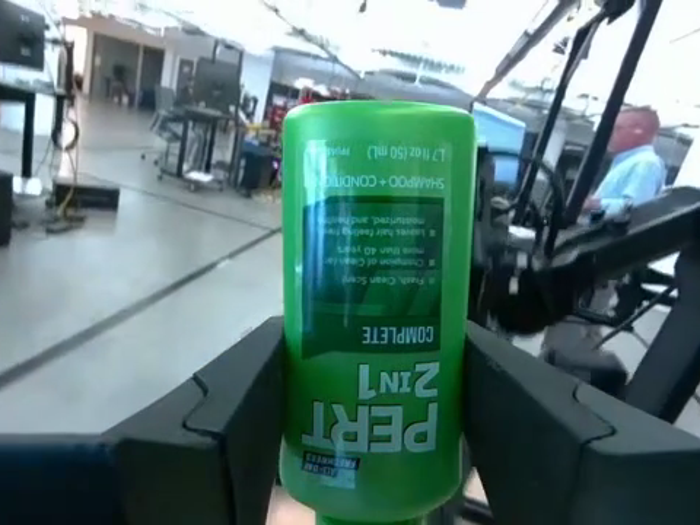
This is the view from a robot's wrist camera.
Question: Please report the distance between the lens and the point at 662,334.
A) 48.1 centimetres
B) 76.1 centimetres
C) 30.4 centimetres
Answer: A

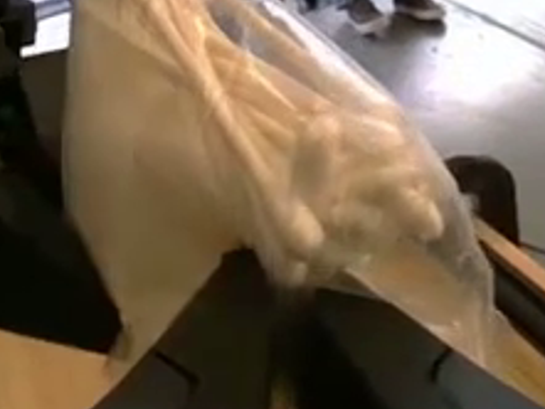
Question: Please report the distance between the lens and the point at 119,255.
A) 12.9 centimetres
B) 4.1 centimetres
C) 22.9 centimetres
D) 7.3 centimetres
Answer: A

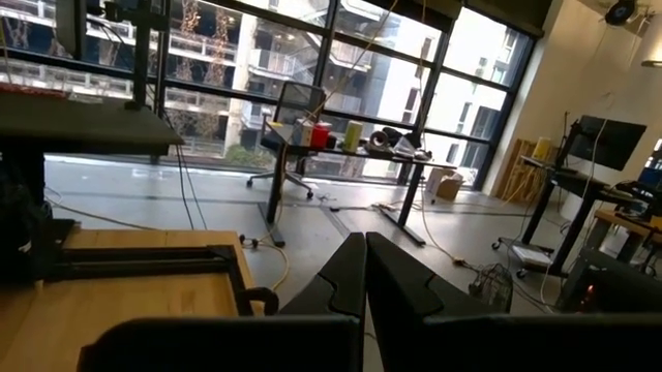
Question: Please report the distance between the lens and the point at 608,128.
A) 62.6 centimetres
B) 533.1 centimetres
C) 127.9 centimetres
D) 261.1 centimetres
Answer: D

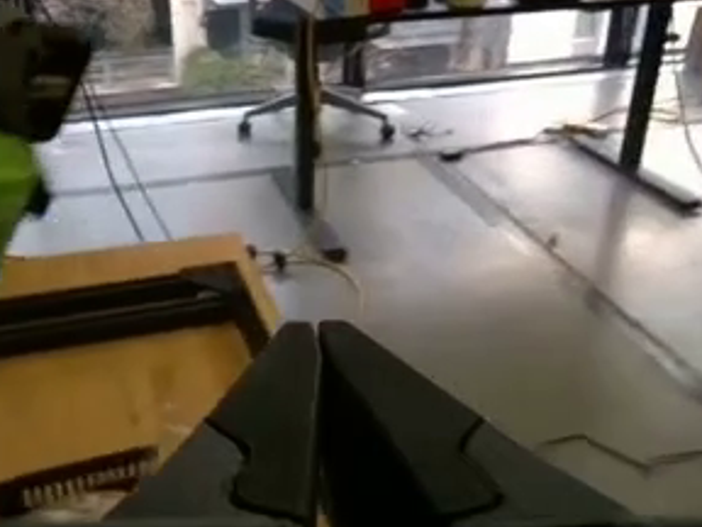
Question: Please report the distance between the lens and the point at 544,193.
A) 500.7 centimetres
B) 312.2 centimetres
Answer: B

